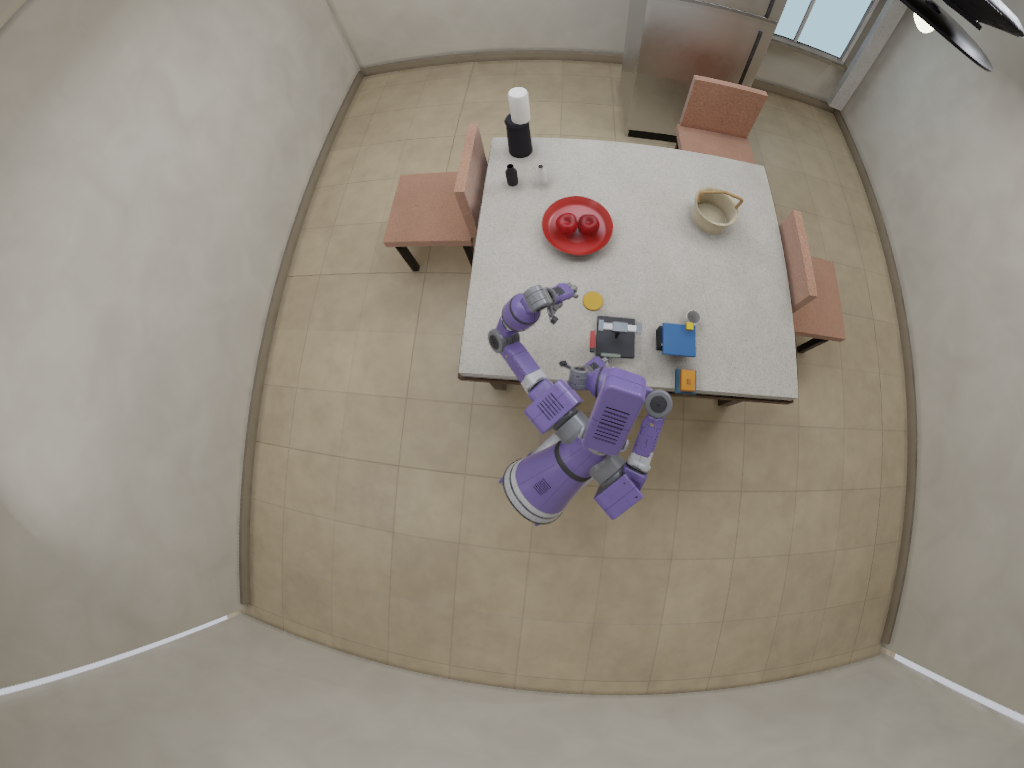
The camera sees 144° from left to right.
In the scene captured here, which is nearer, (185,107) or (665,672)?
(185,107)

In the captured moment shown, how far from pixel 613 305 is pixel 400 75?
3.362 m

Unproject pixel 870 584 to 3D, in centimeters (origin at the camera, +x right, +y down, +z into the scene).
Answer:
(259.5, 145.2, 187.1)

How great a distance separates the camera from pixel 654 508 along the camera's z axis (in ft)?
7.165

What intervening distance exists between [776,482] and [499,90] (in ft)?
12.068

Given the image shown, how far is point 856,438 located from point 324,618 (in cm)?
384.9

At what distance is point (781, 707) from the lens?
4.988 feet

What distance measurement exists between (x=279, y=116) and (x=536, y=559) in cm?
353.1

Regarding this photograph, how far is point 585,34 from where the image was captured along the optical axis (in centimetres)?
260.5

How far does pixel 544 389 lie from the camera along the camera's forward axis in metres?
1.379

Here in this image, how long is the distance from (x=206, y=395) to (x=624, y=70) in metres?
3.826

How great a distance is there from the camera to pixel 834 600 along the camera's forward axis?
1901mm

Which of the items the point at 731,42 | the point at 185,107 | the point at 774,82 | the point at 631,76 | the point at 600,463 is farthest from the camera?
the point at 774,82

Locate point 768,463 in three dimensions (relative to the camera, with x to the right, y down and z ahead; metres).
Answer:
(1.592, 0.493, 2.148)

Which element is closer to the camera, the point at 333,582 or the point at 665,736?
the point at 665,736

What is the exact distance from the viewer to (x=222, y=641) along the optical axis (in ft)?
5.917

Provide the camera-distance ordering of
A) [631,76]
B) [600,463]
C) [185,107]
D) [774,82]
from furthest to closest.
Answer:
[774,82], [631,76], [185,107], [600,463]

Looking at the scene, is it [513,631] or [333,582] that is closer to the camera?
[513,631]

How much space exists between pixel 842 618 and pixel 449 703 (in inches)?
106.37

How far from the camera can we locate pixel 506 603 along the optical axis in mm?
2165

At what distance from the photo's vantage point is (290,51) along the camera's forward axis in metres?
2.052

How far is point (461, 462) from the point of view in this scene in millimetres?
2345

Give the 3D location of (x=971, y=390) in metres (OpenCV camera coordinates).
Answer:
(2.978, 0.042, 1.409)
